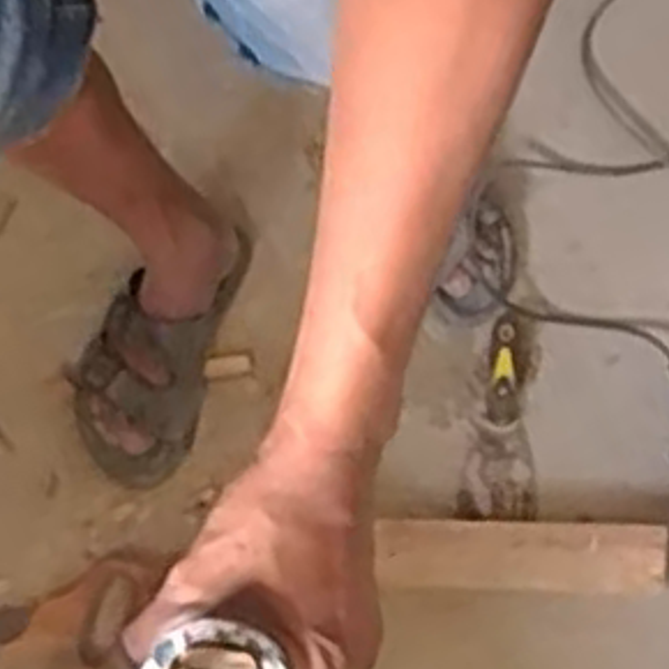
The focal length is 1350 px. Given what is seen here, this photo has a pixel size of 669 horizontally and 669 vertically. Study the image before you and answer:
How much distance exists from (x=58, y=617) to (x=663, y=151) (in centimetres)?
72.0

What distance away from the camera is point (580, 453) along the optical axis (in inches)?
48.50

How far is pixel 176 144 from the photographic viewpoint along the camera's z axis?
129.9cm

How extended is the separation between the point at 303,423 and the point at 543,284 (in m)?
0.81

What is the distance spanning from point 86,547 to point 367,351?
2.688 ft

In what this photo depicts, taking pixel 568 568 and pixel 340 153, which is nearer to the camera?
pixel 340 153

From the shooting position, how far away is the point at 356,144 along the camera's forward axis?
46.4cm

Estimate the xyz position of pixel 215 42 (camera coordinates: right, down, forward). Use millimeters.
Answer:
(-112, -280, 1325)

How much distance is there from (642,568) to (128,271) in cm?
56.1

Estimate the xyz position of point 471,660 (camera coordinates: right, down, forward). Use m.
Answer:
(0.127, 0.302, 1.229)

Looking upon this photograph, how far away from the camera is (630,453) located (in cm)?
122.3

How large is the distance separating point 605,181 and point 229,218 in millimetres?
365

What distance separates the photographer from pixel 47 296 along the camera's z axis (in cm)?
133.9

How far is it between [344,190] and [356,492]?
12.0 cm

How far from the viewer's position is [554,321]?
1280 mm

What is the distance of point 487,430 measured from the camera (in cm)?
124.7

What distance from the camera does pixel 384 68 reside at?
1.454ft

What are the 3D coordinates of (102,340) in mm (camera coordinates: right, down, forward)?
(-211, 6, 1260)

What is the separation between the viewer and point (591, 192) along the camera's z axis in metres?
1.31
